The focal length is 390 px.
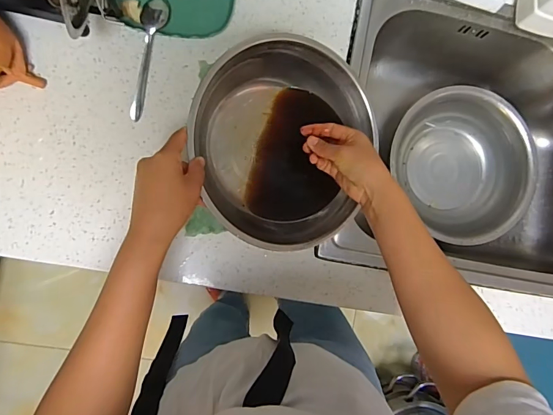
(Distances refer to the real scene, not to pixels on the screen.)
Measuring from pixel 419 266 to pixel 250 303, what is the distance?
2.938 feet

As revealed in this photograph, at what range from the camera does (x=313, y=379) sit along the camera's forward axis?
423 millimetres

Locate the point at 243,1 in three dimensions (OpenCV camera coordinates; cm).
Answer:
(-4.7, -28.9, 55.5)

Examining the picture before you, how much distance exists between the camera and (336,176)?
0.49 meters

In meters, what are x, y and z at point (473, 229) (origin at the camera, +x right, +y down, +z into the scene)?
(0.375, 0.042, 0.751)

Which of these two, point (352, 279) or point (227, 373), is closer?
point (227, 373)

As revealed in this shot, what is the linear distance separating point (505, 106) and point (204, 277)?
60.7 centimetres

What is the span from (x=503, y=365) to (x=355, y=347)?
1.065 feet

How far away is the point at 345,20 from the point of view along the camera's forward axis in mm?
577

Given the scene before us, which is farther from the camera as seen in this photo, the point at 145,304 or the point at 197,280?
the point at 197,280

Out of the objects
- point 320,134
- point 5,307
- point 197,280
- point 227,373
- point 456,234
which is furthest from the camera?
point 5,307

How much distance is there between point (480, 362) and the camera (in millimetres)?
328

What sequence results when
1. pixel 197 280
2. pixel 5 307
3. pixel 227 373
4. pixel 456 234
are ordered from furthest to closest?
pixel 5 307 → pixel 456 234 → pixel 197 280 → pixel 227 373

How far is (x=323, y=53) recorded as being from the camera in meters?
0.48

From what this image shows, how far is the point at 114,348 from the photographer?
33.6 cm

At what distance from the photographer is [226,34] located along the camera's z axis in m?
0.55

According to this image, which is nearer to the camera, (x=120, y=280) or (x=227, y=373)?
(x=120, y=280)

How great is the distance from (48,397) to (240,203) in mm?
295

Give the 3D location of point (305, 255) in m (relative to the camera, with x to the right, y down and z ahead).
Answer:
(0.042, 0.069, 0.568)

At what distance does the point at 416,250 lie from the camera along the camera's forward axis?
15.60 inches

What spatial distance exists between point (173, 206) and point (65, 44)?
1.053 feet

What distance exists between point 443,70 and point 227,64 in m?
0.49

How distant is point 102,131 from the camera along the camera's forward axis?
0.53 metres
